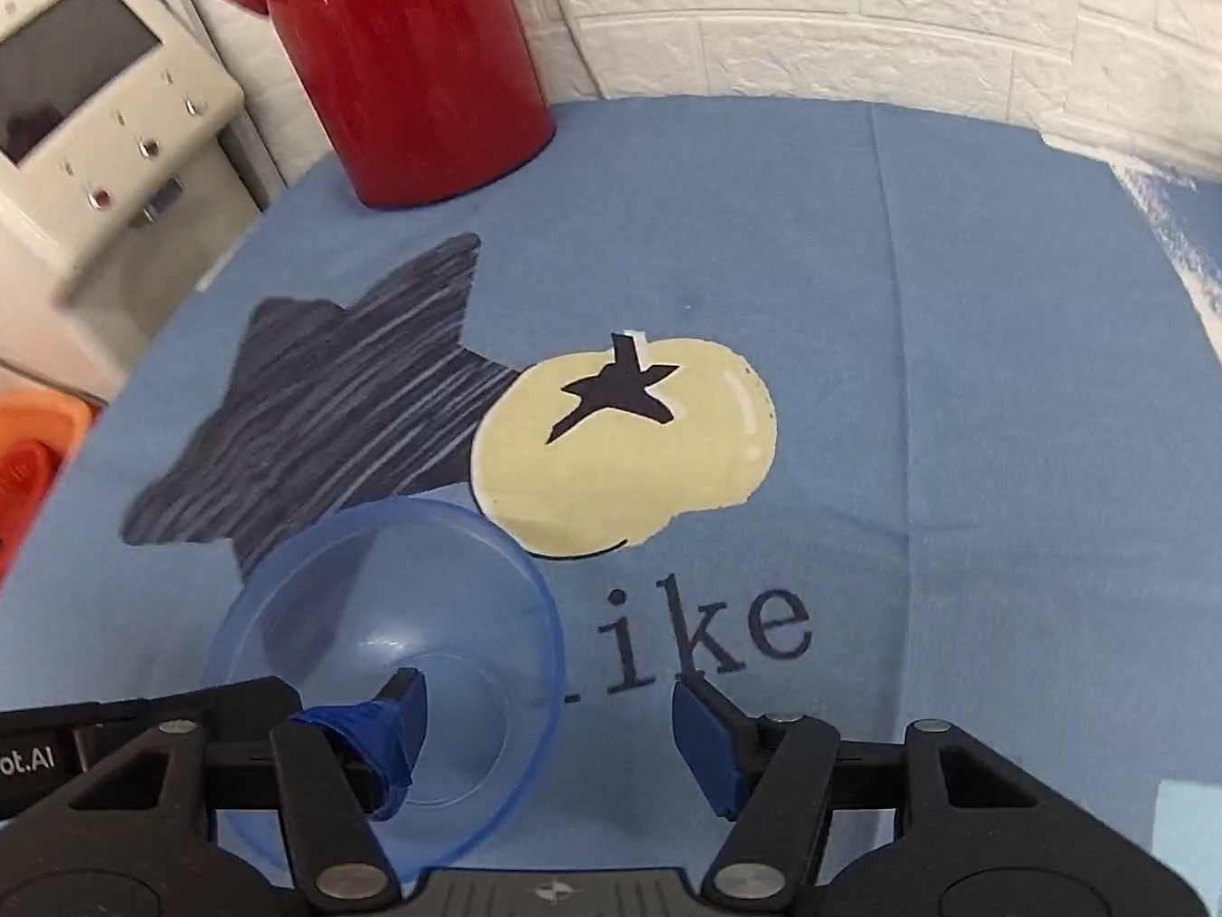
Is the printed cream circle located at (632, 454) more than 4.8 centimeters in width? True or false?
true

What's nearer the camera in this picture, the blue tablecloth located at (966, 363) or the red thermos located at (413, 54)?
Should be the blue tablecloth.

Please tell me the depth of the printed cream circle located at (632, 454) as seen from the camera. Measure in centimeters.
The printed cream circle located at (632, 454) sits about 23.2 centimeters away.

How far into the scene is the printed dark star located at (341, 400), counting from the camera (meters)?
Somewhere near 0.287 meters.

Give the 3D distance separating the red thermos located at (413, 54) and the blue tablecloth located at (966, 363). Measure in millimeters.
~322 millimeters

